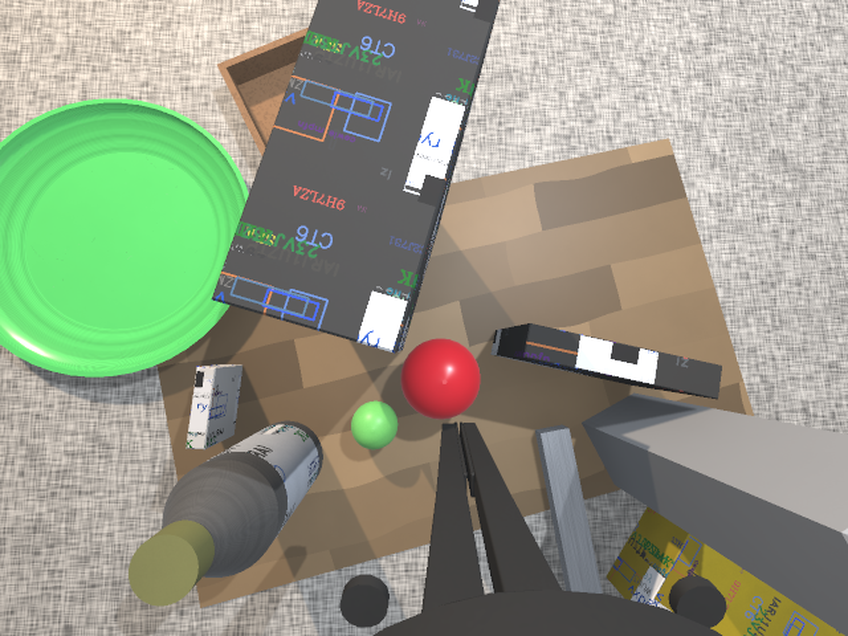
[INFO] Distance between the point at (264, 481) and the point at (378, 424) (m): 0.095
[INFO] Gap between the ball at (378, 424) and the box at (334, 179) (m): 0.048
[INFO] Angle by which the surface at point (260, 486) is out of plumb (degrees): 32
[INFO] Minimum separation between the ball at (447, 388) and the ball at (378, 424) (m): 0.017
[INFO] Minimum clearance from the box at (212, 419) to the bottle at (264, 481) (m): 0.018
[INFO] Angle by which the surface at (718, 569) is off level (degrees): 0
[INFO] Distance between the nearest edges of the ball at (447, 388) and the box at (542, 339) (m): 0.021
